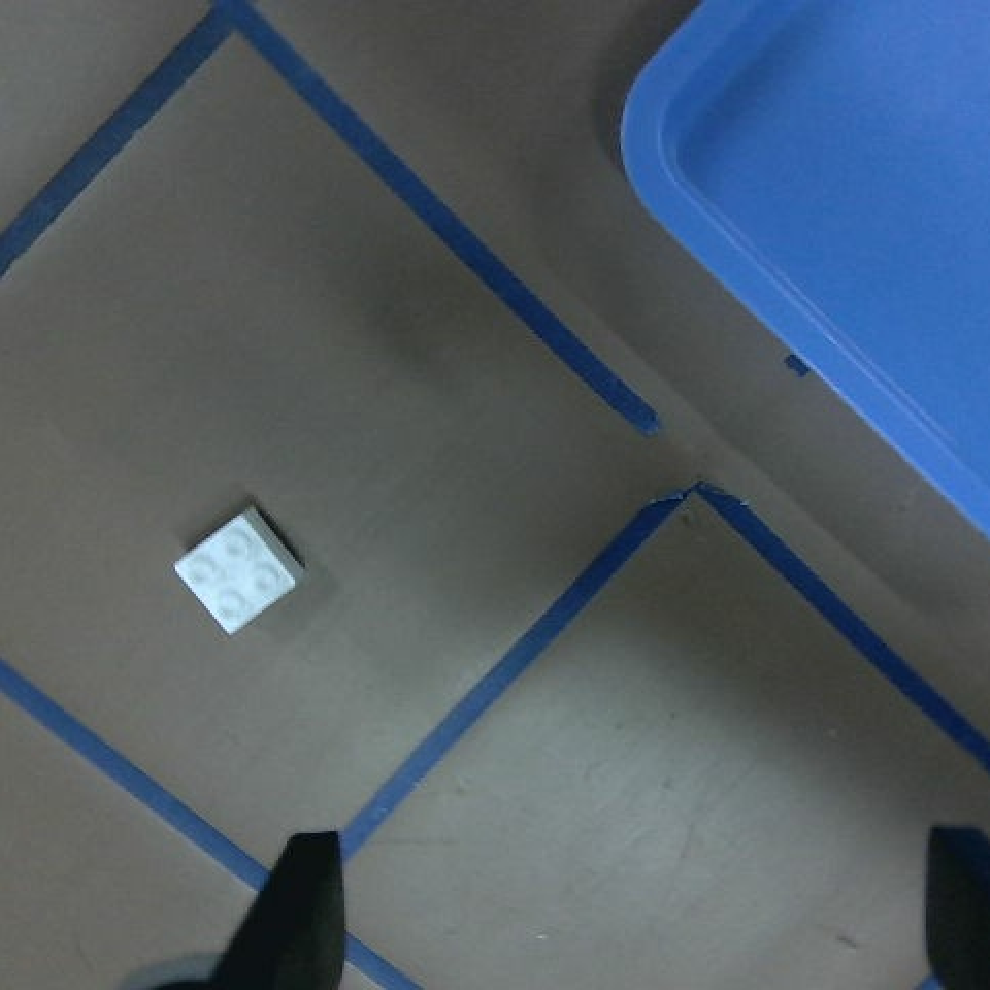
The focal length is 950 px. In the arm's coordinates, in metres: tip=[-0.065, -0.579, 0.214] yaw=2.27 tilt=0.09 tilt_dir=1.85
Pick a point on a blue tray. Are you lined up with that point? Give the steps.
Blue tray: at (955, 194)
Going straight down, the gripper lands at: (550, 567)
Error right in the picture ≈ 0.159 m
Error up in the picture ≈ 0.142 m
Picture right, in the arm's axes = (cos(yaw), sin(yaw)) = (cos(2.27), sin(2.27)) = (-0.644, 0.765)
Picture up, in the arm's axes = (-sin(yaw), cos(yaw)) = (-0.765, -0.644)
Move = error right × picture right + error up × picture up = 0.159 × (-0.644, 0.765) + 0.142 × (-0.765, -0.644) = (-0.211, 0.030) m
Target = tip + move = (-0.065, -0.579) + (-0.211, 0.030) = (-0.276, -0.549) m
Distance to move = √((-0.211)² + 0.030²) = 0.213 m
Lined up (within 0.02 m)? 0.213 ≥ 0.02, so no
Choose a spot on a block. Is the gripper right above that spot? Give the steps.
Block: at (240, 568)
Going straight down, the gripper lands at: (550, 567)
Error right in the picture ≈ -0.117 m
Error up in the picture ≈ 0.004 m
Picture right, in the arm's axes = (cos(yaw), sin(yaw)) = (cos(2.27), sin(2.27)) = (-0.644, 0.765)
Picture up, in the arm's axes = (-sin(yaw), cos(yaw)) = (-0.765, -0.644)
Move = error right × picture right + error up × picture up = -0.117 × (-0.644, 0.765) + 0.004 × (-0.765, -0.644) = (0.072, -0.092) m
Target = tip + move = (-0.065, -0.579) + (0.072, -0.092) = (0.007, -0.671) m
Distance to move = √(0.072² + (-0.092)²) = 0.117 m
Lined up (within 0.02 m)? 0.117 ≥ 0.02, so no
